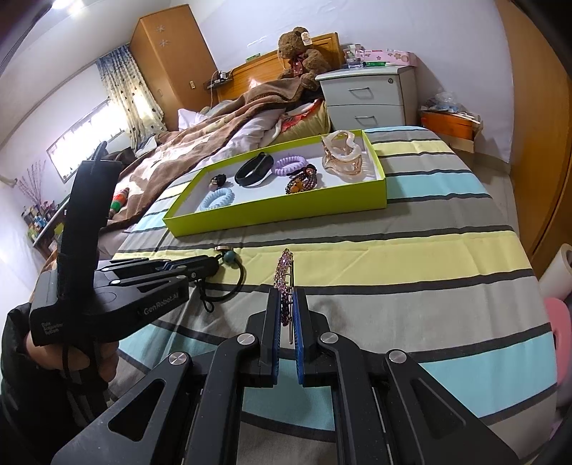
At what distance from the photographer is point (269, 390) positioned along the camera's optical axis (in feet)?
0.391

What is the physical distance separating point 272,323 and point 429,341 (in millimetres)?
104

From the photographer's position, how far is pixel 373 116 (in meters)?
0.815

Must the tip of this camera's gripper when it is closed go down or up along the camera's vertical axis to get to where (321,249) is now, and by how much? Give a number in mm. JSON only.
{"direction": "up", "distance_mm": 28}

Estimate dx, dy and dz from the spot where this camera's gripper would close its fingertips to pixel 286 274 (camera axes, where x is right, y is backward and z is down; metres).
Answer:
(0.000, -0.011, -0.015)

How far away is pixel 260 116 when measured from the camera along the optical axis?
0.841 meters

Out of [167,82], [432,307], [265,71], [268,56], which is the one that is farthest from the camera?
[167,82]

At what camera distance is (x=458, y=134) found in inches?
28.85

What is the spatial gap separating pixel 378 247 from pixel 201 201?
0.279m

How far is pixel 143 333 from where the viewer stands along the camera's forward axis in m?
0.181

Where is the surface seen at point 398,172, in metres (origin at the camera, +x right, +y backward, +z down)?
(0.139, -0.236, -0.084)

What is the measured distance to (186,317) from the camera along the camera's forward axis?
0.182 m

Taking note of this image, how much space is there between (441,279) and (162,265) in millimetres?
243

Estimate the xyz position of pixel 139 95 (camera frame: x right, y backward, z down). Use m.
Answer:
(-1.752, -1.794, -1.752)

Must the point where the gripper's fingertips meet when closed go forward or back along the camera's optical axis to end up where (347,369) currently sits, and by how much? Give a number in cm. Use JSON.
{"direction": "back", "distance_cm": 7.0}

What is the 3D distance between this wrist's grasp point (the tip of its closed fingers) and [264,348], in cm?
5.8

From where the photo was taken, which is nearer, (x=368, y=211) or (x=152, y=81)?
(x=368, y=211)

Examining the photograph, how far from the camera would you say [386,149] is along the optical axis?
28.3 centimetres

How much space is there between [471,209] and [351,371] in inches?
8.09

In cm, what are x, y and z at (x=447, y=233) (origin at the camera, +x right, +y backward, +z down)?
(14.3, -15.5, -0.7)

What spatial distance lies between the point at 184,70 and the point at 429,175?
2.398m

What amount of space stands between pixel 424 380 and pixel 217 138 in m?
1.064

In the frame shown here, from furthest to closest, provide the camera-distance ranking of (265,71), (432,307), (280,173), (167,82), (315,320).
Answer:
(167,82)
(265,71)
(280,173)
(432,307)
(315,320)

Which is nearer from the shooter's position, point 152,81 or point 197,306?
point 197,306

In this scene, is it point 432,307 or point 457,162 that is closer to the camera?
point 432,307

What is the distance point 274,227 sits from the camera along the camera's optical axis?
0.234 m

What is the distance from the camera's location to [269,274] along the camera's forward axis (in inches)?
7.50
